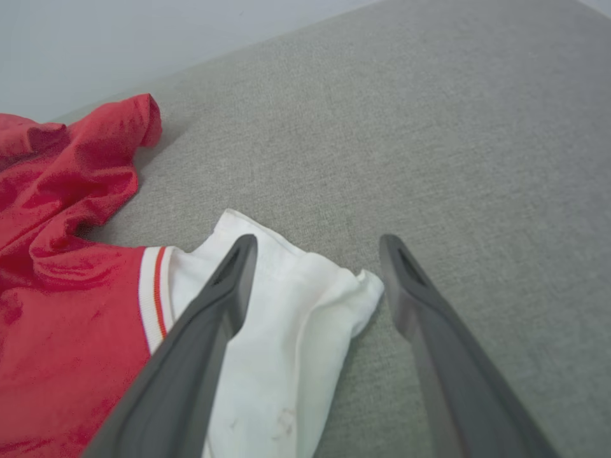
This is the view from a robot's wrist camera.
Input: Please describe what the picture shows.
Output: The picture shows two dark gripper fingers above crumpled red and white fabric lying on a plain grey surface.
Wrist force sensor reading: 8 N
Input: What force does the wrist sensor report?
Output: 8 N
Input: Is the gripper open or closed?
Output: The gripper is open.
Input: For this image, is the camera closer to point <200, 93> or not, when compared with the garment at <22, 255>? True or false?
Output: False
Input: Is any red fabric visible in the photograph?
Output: Yes, it is.
